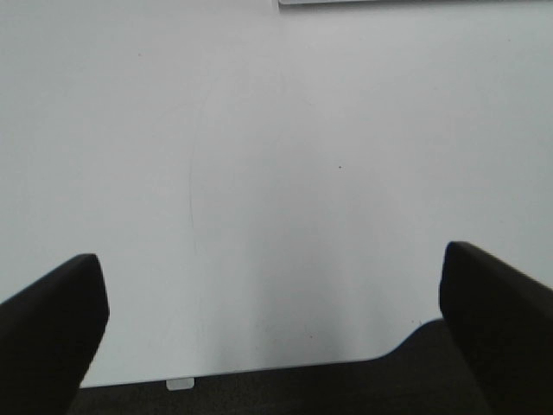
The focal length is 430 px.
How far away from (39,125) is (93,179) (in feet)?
0.258

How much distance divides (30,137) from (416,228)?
13.37 inches

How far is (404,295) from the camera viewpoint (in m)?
0.322

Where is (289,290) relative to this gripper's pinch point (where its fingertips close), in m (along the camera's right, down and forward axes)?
(0.011, 0.045, 0.201)

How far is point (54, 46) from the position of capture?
0.425 meters

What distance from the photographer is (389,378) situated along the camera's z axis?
0.994 feet

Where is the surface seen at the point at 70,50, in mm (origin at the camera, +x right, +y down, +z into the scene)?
(-201, -136, 423)

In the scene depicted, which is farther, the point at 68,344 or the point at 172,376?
the point at 172,376

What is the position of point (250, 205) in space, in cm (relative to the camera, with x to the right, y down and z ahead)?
(-2.0, 1.4, 35.2)

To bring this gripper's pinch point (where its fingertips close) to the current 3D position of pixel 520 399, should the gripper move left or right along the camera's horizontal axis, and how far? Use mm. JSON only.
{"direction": "right", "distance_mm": 51}

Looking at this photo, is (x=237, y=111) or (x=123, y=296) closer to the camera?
(x=123, y=296)

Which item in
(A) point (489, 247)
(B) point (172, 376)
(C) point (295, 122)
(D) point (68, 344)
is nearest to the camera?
(D) point (68, 344)

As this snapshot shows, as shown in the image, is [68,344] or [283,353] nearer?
[68,344]

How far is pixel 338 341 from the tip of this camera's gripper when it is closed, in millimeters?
207

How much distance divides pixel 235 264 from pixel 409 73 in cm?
24.9

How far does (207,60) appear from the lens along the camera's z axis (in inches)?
16.55

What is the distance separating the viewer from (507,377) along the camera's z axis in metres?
0.094

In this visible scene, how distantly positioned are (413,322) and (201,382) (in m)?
0.158

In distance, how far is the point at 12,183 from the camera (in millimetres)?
358

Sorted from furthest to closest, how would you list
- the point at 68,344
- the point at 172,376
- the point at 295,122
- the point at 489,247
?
the point at 295,122 → the point at 489,247 → the point at 172,376 → the point at 68,344

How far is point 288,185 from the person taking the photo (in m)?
0.361

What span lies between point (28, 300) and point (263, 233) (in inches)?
9.99

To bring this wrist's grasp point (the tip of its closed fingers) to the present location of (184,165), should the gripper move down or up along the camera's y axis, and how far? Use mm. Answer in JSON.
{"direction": "up", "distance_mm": 52}

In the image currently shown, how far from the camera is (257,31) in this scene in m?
0.437

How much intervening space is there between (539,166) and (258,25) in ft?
0.968

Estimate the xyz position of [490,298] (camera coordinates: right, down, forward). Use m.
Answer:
(0.049, 0.025, 0.099)

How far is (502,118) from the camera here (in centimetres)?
39.3
